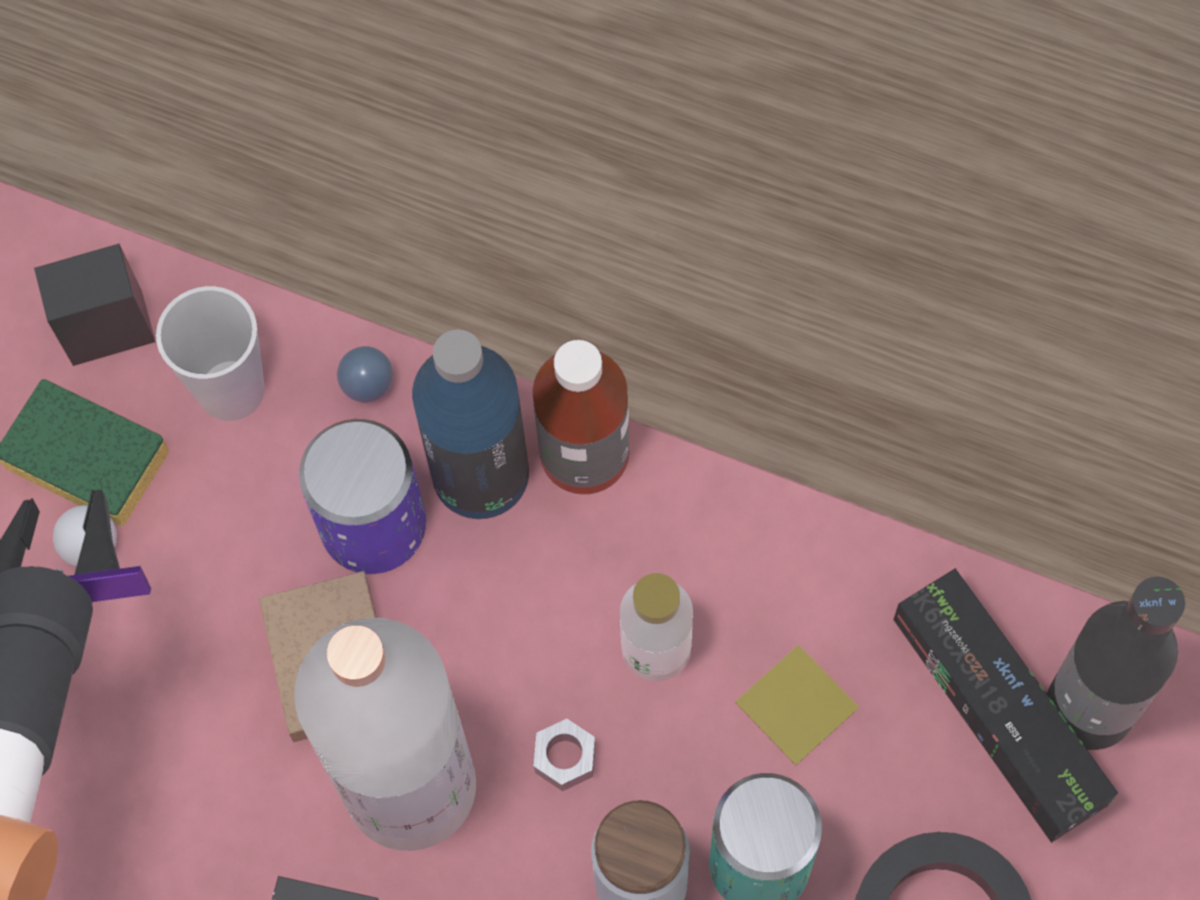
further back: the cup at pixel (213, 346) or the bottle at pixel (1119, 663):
The cup
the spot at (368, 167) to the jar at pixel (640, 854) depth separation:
4 feet
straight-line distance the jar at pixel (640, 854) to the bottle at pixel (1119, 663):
1 foot
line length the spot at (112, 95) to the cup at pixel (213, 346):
4 feet
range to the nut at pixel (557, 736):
5 feet
